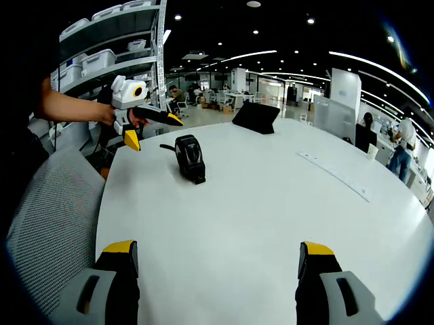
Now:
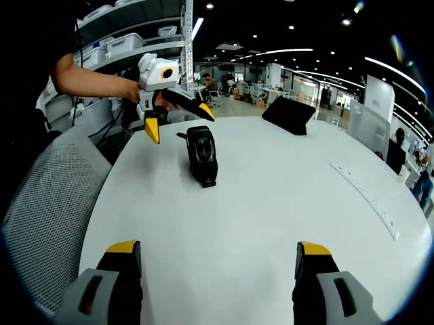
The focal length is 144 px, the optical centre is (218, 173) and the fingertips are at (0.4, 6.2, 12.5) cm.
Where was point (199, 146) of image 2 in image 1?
[189, 151]
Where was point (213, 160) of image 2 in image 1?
[200, 161]
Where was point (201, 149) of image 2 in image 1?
[191, 153]
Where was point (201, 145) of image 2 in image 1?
[191, 150]
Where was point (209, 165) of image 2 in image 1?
[198, 166]
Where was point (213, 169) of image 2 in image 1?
[202, 168]
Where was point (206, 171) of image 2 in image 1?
[196, 171]
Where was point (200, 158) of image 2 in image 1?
[190, 160]
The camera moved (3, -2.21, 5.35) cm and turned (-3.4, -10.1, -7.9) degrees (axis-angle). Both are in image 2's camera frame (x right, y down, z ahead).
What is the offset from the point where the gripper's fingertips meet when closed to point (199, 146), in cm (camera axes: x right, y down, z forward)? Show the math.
Match in image 1: (189, 151)
Lens distortion: small
Without the rotation = (189, 151) rotated by (3.4, 10.1, 7.9) degrees = (218, 141)
Parallax in x = 218 - 199 = 19 px
Pixels from centre = 218 - 218 = 0 px
Depth = (focal length * move right - pixels from centre * move ahead) / parallax = (144 * 3 - 0 * 5.35) / 19 = (432 - 0) / 19 = 432 / 19 = 22.7 cm
Right of the camera = (x - centre x) * depth / focal length = (199 - 218) * 22.7 / 144 = -3.0 cm
Down from the camera = (y - centre y) * depth / focal length = (146 - 173) * 22.7 / 144 = -4.3 cm
Offset = (right, down, depth) - fingertips = (-3.0, -4.3, 22.7) - (0.4, 6.2, 12.5) = (-3.4, -10.5, 10.2) cm
Between the fingers? no
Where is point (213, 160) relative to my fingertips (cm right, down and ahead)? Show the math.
Match in image 1: (200, 161)
Lens distortion: small
Without the rotation = (200, 161) rotated by (3.4, 10.1, 7.9) degrees = (228, 152)
Parallax in x = 228 - 213 = 15 px
Pixels from centre = 228 - 218 = 10 px
Depth = (focal length * move right - pixels from centre * move ahead) / parallax = (144 * 3 - 10 * 5.35) / 15 = (432 - 53.5) / 15 = 378.5 / 15 = 25.2 cm
Right of the camera = (x - centre x) * depth / focal length = (213 - 218) * 25.2 / 144 = -0.9 cm
Down from the camera = (y - centre y) * depth / focal length = (160 - 173) * 25.2 / 144 = -2.3 cm
Offset = (right, down, depth) - fingertips = (-0.9, -2.3, 25.2) - (0.4, 6.2, 12.5) = (-1.3, -8.5, 12.7) cm
Between the fingers? no
